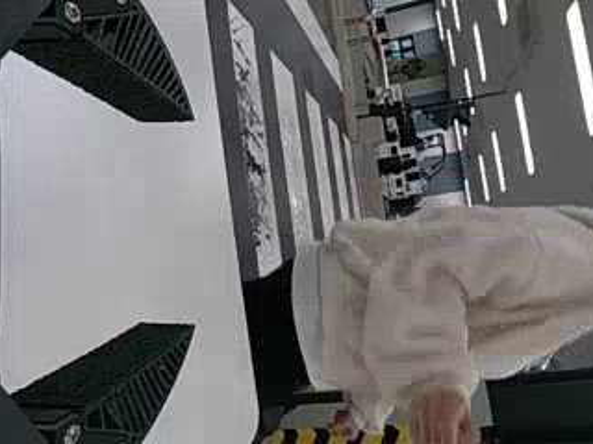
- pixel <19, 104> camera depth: 0.348 meters.
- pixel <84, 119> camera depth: 0.408 meters.
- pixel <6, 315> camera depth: 0.313 meters.
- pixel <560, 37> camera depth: 3.975 meters.
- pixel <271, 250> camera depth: 2.721 meters.
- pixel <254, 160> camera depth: 2.692 meters.
